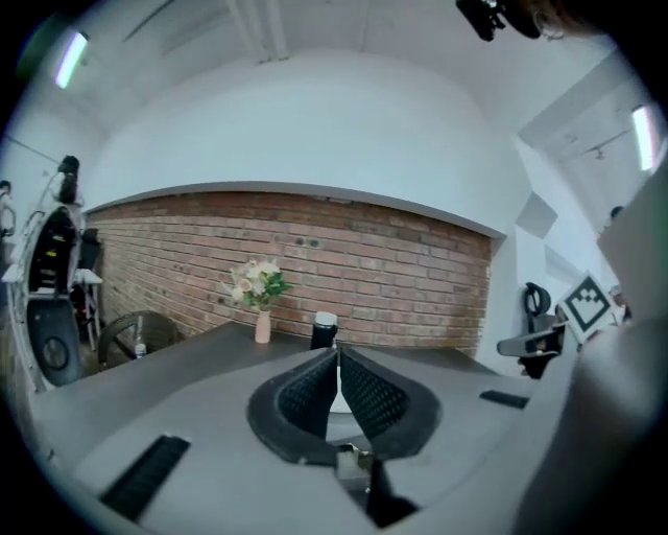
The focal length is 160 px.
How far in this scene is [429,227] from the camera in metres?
0.75

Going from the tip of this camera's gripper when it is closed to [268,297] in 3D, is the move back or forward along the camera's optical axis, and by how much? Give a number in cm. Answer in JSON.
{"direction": "forward", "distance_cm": 43.2}

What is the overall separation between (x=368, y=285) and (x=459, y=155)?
35.60 inches

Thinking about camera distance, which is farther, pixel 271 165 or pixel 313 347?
pixel 271 165

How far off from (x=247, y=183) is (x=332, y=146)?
42.9 centimetres

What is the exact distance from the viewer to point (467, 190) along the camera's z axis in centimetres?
62.2

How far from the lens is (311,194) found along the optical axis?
0.70 metres

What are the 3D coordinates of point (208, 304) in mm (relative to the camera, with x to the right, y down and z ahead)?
(-698, 203, 709)

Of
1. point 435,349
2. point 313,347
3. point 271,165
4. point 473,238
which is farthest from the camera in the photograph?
point 473,238

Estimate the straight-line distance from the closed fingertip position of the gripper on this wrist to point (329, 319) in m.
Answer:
0.49

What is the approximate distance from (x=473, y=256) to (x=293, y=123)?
122.2 cm

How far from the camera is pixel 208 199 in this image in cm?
74.1

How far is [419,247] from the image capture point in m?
0.74

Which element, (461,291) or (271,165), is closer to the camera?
(271,165)

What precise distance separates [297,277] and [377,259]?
0.39 meters

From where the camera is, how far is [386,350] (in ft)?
2.16

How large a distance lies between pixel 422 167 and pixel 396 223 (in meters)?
0.30

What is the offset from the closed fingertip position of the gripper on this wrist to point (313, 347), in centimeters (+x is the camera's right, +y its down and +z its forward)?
(-9.2, 24.7, 44.0)

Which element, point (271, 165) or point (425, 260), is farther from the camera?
point (425, 260)

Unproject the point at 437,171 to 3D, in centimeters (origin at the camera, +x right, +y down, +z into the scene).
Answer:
(50.0, -47.1, 62.4)

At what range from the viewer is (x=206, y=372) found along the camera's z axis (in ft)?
0.98

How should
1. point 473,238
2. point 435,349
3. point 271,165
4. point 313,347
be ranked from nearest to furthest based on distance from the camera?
point 313,347 < point 271,165 < point 435,349 < point 473,238

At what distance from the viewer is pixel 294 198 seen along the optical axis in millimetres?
748

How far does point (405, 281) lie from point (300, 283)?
20.01 inches

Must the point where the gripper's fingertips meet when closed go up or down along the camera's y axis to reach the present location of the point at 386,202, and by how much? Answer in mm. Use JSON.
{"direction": "up", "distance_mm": 351}

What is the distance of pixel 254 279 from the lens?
0.48m

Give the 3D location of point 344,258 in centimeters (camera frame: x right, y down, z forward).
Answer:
(4.1, -4.2, 73.5)
